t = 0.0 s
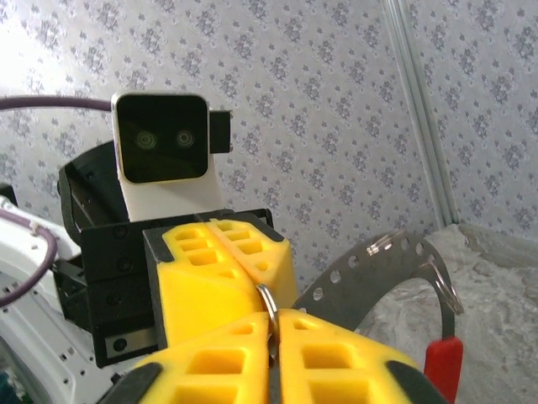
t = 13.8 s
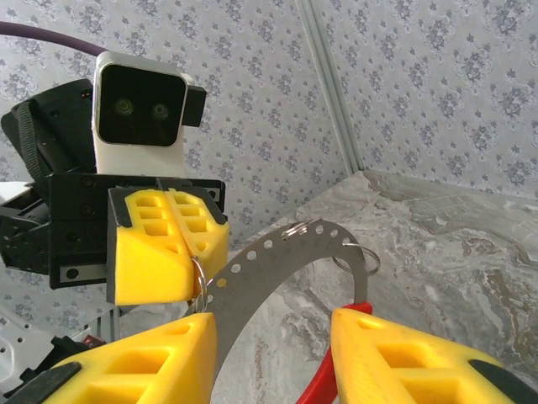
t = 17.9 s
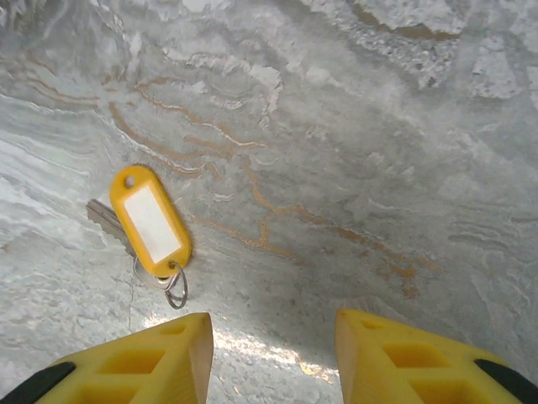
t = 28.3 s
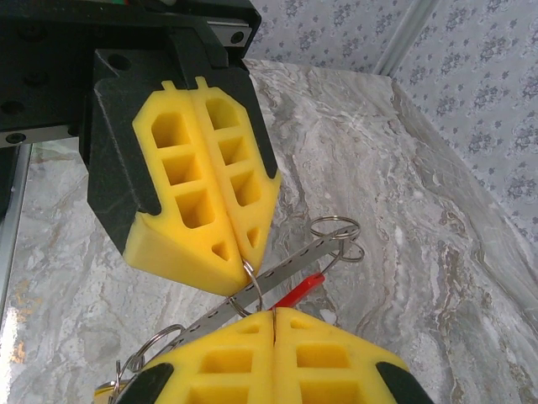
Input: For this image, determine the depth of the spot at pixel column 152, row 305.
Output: Estimated at 12.1 in.
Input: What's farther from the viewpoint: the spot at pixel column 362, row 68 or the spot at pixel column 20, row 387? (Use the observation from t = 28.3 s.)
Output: The spot at pixel column 362, row 68.
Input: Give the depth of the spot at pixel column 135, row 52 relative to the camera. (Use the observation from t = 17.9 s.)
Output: Depth: 5.4 in.
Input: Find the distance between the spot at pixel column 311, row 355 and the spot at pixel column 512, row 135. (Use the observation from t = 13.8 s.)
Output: Somewhere around 19.5 in.
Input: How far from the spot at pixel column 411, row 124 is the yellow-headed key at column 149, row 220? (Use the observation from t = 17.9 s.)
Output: I'd say 4.1 in.
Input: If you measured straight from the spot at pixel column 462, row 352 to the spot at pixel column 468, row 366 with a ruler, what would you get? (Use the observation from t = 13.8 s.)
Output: My estimate is 0.2 in.
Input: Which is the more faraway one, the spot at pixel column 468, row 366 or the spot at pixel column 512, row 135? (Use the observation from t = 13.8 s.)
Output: the spot at pixel column 512, row 135
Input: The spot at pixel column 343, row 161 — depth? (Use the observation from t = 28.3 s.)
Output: 20.9 in from the camera.
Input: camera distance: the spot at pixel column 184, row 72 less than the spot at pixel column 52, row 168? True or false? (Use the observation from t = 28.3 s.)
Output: true
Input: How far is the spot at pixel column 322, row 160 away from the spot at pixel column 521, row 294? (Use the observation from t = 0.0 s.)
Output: Just about 17.6 in.
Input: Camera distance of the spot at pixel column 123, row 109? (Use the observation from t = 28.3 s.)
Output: 3.4 in from the camera.
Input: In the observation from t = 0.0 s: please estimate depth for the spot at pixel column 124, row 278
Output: Depth: 5.9 in.
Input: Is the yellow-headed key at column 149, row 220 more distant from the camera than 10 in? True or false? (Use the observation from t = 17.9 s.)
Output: false
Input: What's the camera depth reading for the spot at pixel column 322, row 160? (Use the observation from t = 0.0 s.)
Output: That's 30.3 in.
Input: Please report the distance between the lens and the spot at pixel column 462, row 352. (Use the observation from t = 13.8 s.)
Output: Estimated at 2.6 in.
